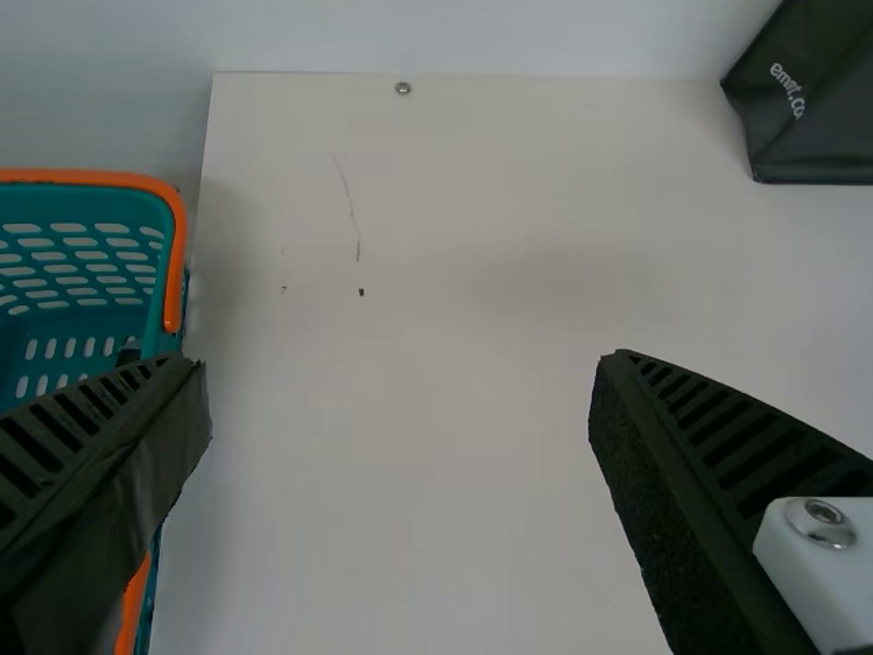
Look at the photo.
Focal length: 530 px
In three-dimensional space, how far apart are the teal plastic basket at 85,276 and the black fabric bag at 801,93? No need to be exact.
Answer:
0.62 metres.
